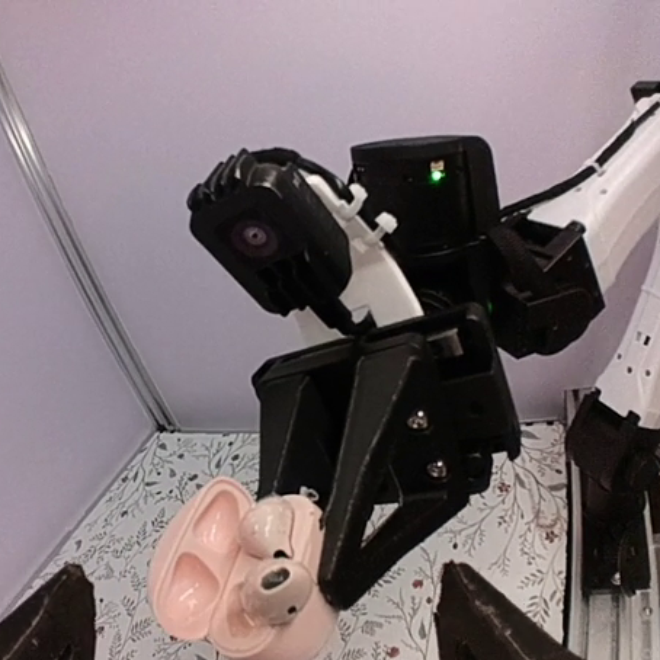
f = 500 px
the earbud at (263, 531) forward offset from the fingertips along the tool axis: 24 millimeters
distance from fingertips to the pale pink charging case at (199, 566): 30 millimeters
